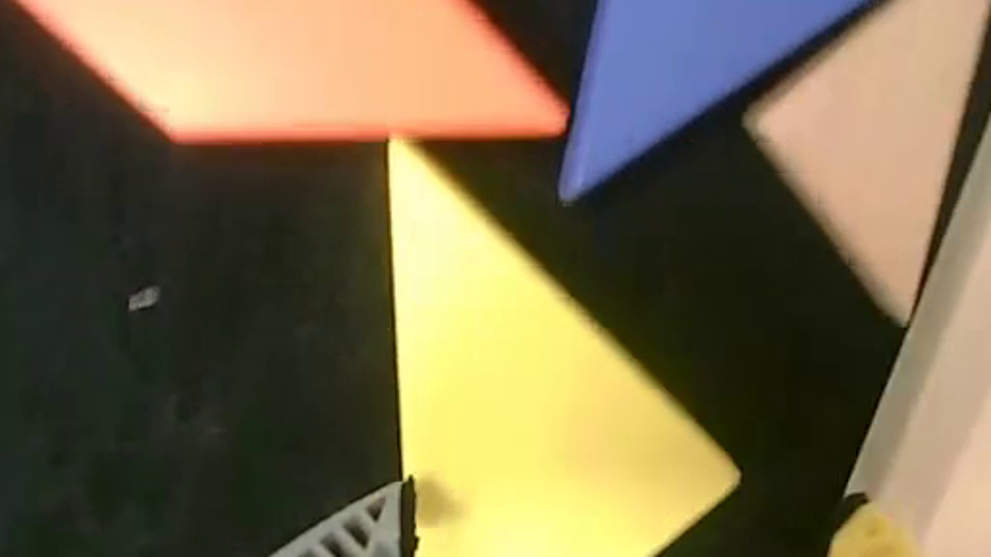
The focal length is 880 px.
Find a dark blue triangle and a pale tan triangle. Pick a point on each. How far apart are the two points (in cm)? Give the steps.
Dark blue triangle: at (749, 6), depth ~ 10.0 cm
Pale tan triangle: at (882, 139), depth ~ 10.7 cm
Gap across the image ~ 2.3 cm
Depth gap = 10.7 - 10.0 = 0.7 cm
Total distance = sqrt(gap across the image**2 + depth gap**2) = sqrt(2.3**2 + 0.7**2) = 2.4 cm
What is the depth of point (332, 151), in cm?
11.3
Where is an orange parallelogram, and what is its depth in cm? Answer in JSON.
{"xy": [249, 22], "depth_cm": 10.4}
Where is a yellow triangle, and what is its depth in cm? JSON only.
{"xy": [517, 484], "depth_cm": 12.4}
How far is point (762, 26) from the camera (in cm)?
10.1
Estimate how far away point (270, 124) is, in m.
0.110
